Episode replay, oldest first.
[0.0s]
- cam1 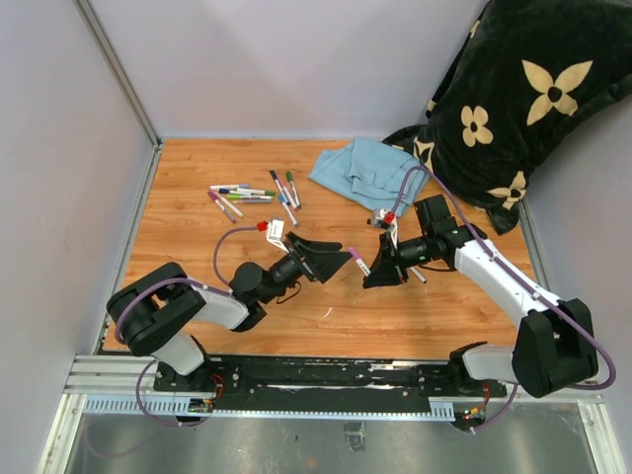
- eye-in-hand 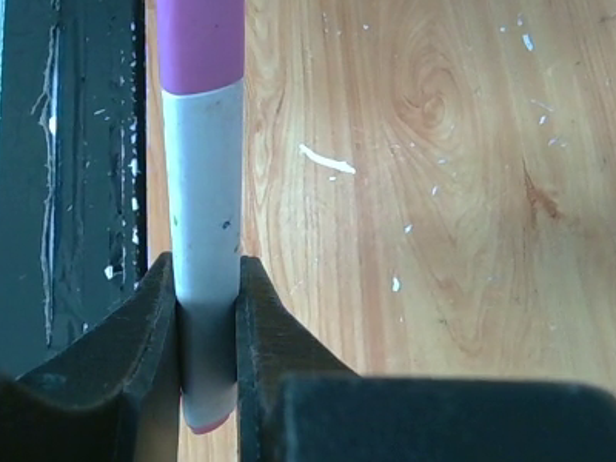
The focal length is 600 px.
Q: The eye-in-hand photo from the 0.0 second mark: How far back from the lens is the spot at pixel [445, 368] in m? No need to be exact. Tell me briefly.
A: About 0.27 metres.
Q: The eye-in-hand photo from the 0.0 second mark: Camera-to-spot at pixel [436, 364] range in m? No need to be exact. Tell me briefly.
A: About 0.27 metres.
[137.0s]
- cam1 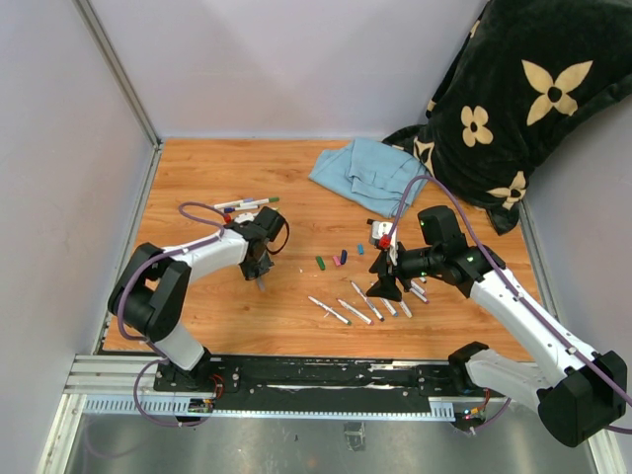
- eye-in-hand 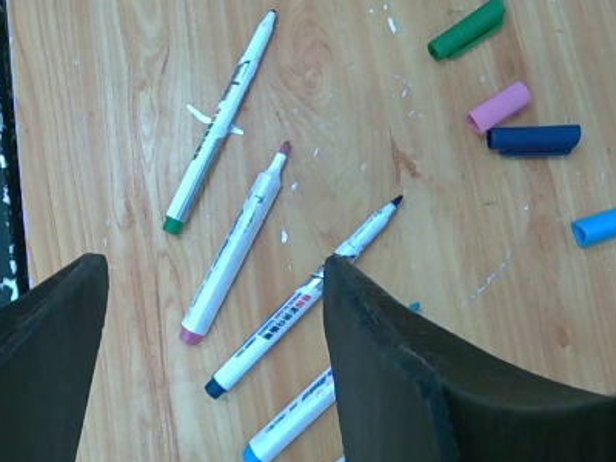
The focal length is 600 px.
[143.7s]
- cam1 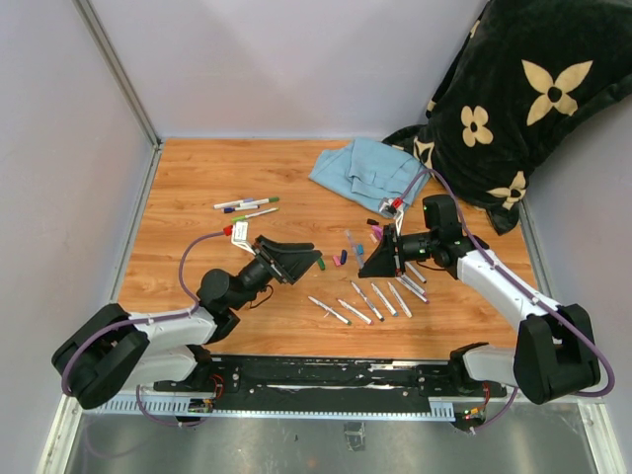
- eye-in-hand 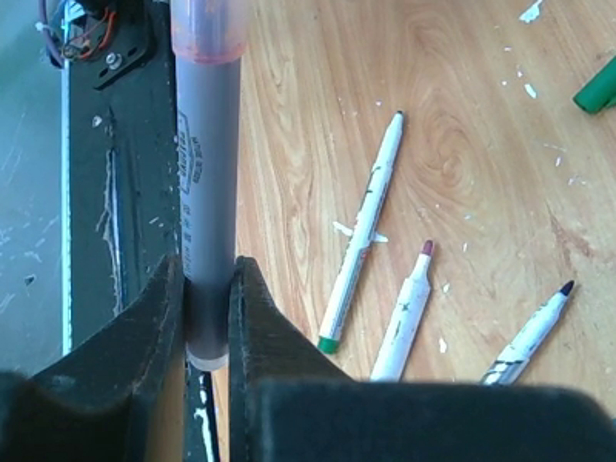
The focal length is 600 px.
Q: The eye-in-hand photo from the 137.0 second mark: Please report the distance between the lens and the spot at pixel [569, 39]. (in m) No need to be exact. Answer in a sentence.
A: It's about 0.32 metres away.
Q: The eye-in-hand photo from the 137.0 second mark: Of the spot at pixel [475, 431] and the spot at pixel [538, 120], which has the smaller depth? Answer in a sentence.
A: That would be the spot at pixel [475, 431].
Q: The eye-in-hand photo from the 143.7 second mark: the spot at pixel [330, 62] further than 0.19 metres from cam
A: Yes.
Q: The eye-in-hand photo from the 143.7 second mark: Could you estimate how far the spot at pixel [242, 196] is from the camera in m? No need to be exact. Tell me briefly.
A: About 0.37 metres from the camera.
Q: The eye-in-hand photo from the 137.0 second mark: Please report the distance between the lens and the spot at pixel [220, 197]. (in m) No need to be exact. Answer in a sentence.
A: I'd estimate 0.31 metres.
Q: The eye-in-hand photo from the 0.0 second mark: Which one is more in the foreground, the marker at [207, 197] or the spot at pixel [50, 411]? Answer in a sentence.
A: I'd say the spot at pixel [50, 411].
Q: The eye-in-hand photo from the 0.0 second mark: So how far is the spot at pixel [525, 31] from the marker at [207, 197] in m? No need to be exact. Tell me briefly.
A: Just about 0.24 metres.
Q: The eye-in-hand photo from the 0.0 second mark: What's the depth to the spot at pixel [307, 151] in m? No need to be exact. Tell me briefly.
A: 0.31 metres, roughly.
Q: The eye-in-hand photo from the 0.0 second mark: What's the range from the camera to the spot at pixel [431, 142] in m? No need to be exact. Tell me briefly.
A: Depth: 0.29 metres.
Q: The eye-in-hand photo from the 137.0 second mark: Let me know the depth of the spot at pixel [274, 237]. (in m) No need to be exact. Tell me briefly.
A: Depth: 0.31 metres.
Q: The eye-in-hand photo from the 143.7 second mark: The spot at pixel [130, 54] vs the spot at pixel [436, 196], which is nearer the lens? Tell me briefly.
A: Closer: the spot at pixel [436, 196]
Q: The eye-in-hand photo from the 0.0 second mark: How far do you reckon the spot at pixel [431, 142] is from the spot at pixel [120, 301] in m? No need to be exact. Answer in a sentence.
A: I'd say 0.19 metres.
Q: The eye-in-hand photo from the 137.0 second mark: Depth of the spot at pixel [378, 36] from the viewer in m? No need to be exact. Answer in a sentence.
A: It's about 0.32 metres away.
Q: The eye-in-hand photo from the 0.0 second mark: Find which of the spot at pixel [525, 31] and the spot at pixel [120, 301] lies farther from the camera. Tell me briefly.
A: Probably the spot at pixel [120, 301].
